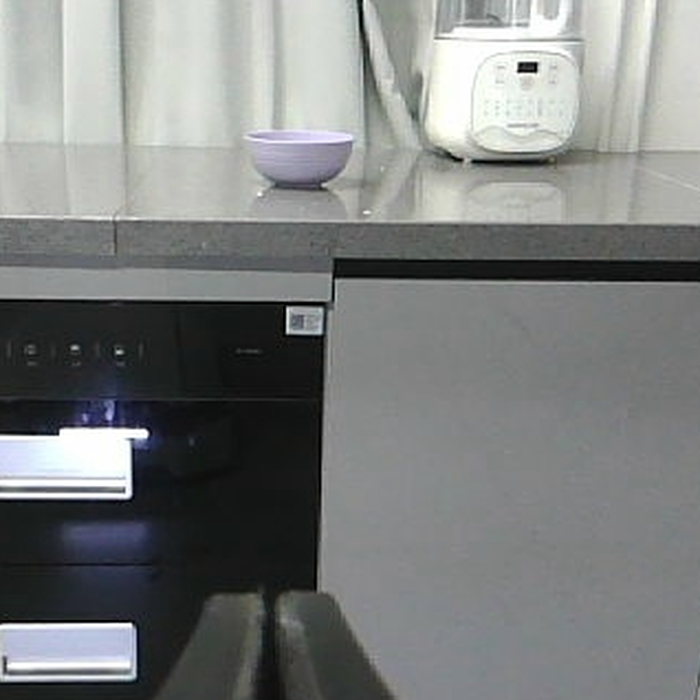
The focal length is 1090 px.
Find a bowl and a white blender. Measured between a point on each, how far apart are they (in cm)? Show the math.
Bowl: at (291, 159), depth ≈ 129.2 cm
White blender: at (507, 49), depth ≈ 142.4 cm
Gap across the image ≈ 33.1 cm
Depth gap = 142.4 - 129.2 = 13.2 cm
Total distance = sqrt(gap across the image^2 + depth gap^2) = sqrt(33.1^2 + 13.2^2) = 35.6 cm
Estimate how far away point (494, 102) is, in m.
1.45
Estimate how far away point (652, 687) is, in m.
1.32
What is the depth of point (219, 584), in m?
1.25
